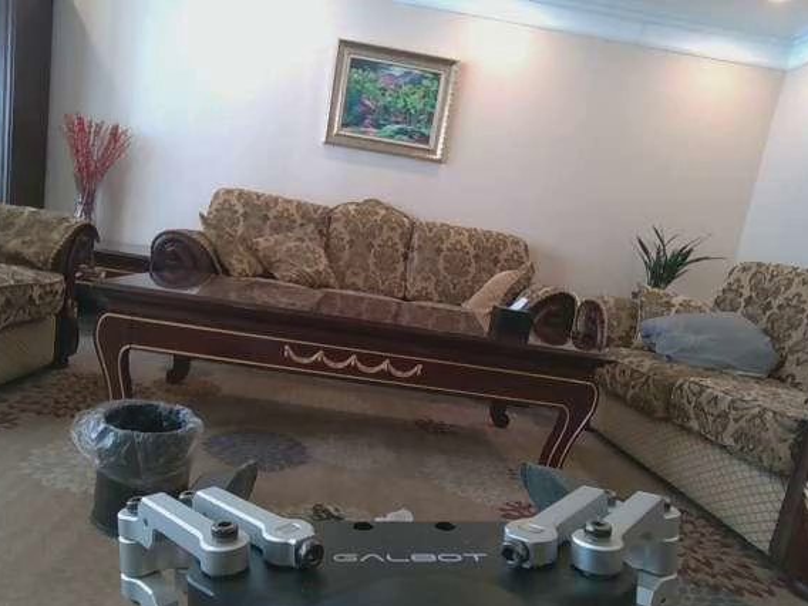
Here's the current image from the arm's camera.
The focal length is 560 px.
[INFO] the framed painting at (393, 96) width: 77 centimetres.
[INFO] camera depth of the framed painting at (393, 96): 364 centimetres.
